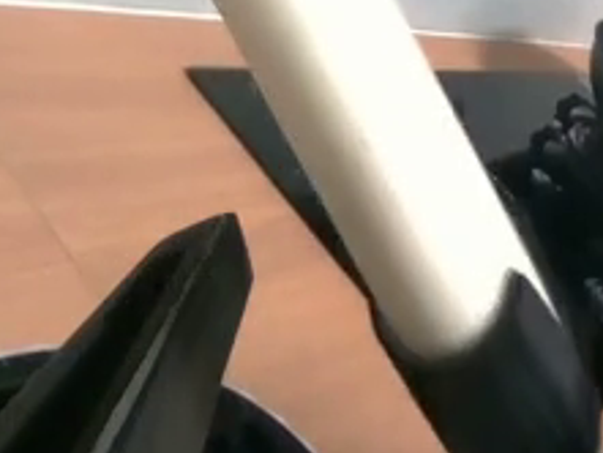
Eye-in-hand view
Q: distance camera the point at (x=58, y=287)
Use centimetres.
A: 56.0 cm.
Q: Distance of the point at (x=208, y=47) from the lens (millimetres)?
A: 842 mm.
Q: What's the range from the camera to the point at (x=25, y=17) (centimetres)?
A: That's 74.9 cm.
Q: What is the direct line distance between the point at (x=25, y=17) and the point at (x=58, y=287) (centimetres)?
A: Somewhere around 27.9 cm.
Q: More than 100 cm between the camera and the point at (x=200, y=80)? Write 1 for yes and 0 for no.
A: 0
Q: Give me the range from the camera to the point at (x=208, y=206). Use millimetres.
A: Maybe 682 mm.
